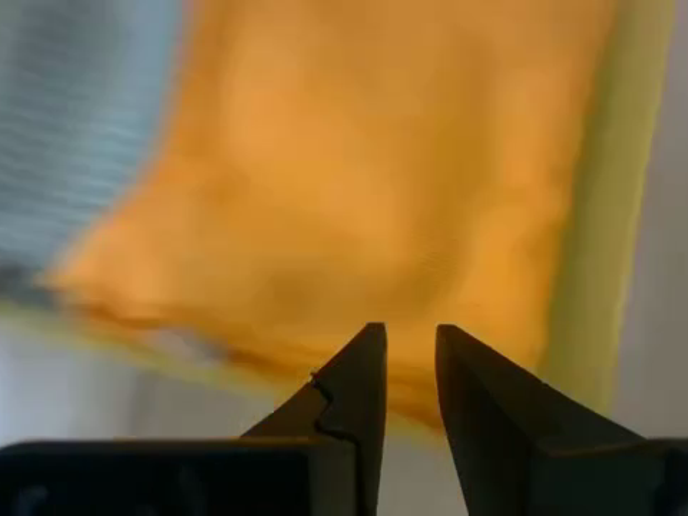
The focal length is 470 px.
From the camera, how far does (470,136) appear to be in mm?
154

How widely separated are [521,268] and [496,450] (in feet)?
0.31

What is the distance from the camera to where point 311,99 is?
167 millimetres

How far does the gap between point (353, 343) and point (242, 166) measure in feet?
0.32

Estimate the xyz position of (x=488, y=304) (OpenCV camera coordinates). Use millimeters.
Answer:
(47, 15, 148)

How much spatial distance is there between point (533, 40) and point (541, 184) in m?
0.05

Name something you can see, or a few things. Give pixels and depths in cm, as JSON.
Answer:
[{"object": "orange towel", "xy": [366, 171], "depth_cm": 15.8}]

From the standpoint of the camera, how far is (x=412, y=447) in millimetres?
175

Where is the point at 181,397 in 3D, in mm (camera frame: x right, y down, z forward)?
(-67, 58, 196)

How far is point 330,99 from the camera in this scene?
0.17 meters

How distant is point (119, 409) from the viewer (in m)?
0.20

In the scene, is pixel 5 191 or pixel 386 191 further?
pixel 5 191

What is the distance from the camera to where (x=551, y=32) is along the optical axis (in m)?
0.15

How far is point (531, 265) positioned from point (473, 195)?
0.03 meters

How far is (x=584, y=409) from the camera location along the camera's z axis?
6.4 cm

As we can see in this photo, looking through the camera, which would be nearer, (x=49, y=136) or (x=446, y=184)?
(x=446, y=184)

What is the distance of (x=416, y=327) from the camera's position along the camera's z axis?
0.15m

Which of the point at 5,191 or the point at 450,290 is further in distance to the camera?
the point at 5,191
